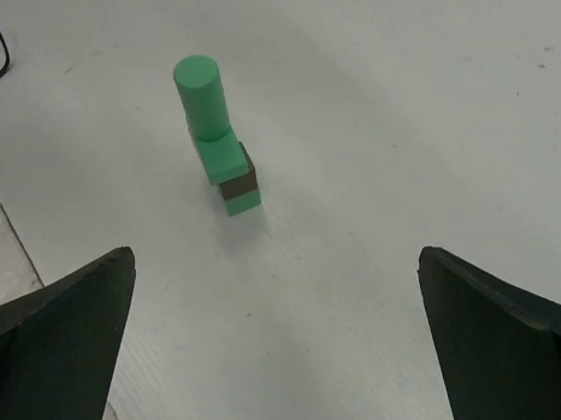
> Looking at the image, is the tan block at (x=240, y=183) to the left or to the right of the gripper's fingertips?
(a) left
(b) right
(a)
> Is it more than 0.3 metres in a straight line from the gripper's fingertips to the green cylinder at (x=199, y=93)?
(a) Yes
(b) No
(b)
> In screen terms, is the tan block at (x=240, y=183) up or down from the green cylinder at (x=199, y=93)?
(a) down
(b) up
(a)
